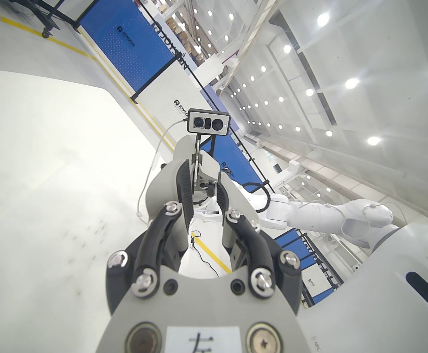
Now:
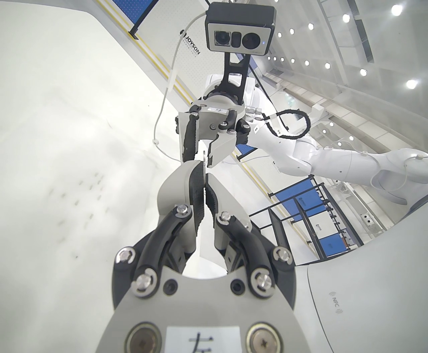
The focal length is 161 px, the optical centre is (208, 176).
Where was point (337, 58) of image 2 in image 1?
[306, 123]
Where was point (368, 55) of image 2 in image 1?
[332, 120]
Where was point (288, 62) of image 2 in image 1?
[264, 125]
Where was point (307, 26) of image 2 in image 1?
[278, 98]
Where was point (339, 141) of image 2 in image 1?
[318, 192]
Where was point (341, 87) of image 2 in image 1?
[312, 146]
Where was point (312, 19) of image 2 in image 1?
[282, 94]
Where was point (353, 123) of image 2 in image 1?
[327, 176]
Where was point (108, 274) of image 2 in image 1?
[103, 313]
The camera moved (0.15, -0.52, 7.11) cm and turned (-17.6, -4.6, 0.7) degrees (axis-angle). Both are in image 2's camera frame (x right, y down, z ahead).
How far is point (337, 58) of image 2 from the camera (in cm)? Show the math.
Same point in image 1: (306, 123)
Lens distortion: too large to triangulate
Estimated depth ≈ 415.5 cm
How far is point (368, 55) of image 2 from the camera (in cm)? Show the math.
Same point in image 1: (332, 120)
Lens distortion: too large to triangulate
Estimated depth ≈ 333.5 cm
